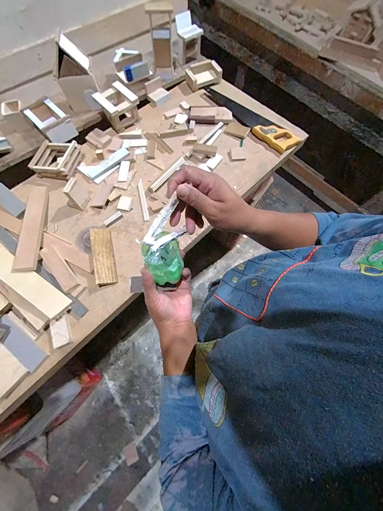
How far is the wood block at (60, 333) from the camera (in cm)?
48.0
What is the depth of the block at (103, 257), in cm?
54.0
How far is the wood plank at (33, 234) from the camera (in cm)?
55.1
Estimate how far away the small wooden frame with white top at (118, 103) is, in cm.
69.8
